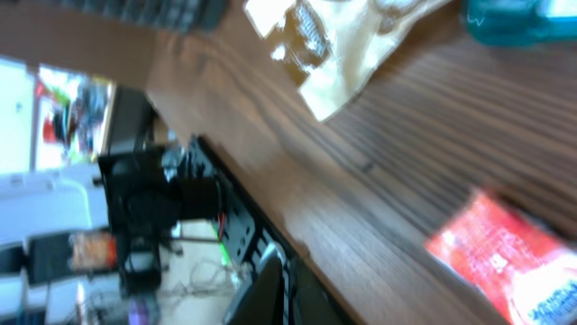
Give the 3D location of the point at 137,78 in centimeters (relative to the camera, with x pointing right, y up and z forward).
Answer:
(-39.7, 22.2, 78.0)

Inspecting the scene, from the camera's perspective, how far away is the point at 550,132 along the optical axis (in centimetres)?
16.8

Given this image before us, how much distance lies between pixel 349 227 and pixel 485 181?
11.8 cm

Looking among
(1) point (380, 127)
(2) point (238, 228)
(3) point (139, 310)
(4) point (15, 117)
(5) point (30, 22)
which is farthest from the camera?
(3) point (139, 310)

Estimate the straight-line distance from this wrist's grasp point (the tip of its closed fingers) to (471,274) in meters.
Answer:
0.136

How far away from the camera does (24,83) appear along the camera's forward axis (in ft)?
6.449

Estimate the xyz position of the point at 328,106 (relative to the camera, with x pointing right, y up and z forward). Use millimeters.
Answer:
(43, 55, 290)

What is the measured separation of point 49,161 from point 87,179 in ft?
8.167

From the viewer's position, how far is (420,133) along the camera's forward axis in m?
0.225

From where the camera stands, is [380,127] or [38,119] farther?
[38,119]

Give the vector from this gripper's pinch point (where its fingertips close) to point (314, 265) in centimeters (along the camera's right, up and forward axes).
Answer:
(3.0, -7.2, 20.7)

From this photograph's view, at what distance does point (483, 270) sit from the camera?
165mm

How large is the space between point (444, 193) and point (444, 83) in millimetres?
80

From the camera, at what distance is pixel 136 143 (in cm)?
205.6

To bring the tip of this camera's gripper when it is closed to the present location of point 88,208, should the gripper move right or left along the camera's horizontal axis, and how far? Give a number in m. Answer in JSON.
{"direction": "left", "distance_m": 0.185}

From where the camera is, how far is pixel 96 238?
7.237 feet

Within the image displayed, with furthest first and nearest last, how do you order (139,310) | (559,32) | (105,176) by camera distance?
(139,310) → (105,176) → (559,32)

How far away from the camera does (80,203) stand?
0.880ft

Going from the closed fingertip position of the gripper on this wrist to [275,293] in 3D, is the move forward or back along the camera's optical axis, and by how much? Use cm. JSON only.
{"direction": "back", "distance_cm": 2.7}

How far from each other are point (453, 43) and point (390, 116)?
6.7 centimetres

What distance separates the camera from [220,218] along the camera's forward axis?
36.9 centimetres

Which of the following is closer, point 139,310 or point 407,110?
point 407,110

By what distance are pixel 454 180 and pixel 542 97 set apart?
6.9 cm

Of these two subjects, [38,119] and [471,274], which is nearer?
[471,274]

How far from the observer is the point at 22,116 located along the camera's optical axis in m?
2.033

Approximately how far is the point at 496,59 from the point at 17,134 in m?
2.784

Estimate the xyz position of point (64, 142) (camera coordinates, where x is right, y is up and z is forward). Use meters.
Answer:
(-1.500, 0.133, 1.965)
